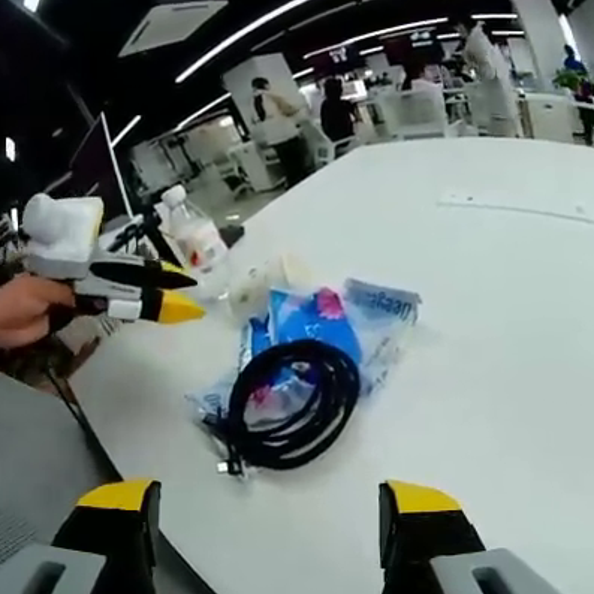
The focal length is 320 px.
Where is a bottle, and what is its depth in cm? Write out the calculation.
Pixel: (204, 250)
Edges: (179, 249), (219, 233)
Apparent size = sqrt((219 - 179)^2 + (249 - 233)^2) = 43 px
Real size ≈ 6.0 cm
Distance = focal length * real size / apparent size = 320 * 6.0 / 43 = 44.7 cm
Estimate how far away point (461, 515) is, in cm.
7.0
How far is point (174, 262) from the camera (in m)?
0.787
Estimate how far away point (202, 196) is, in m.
4.382
